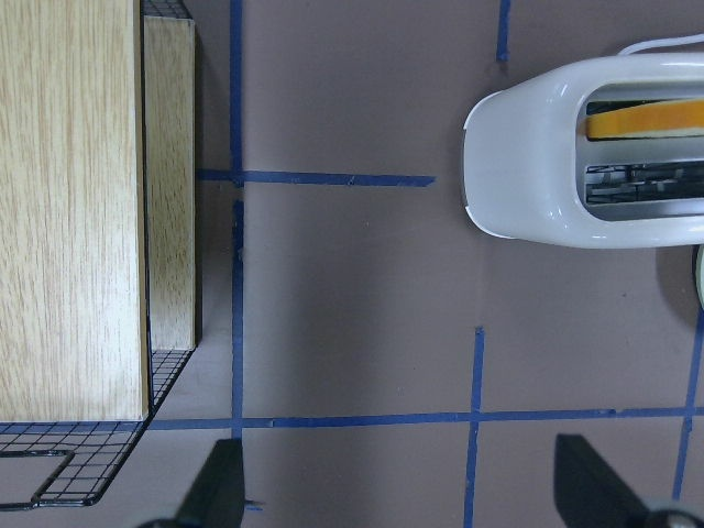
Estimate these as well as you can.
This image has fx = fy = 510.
Q: Estimate how far the surface at column 292, row 312 lies from the surface at column 105, row 177 in the physical scene.
A: 241 millimetres.
Q: Range to the surface at column 69, row 121?
A: 276 millimetres.
Q: Distance, the surface at column 548, row 327 to the surface at column 233, row 111?
A: 373 millimetres.
Q: Which of the surface at column 105, row 177 and the surface at column 617, row 493 is the camera farther from?
A: The surface at column 105, row 177.
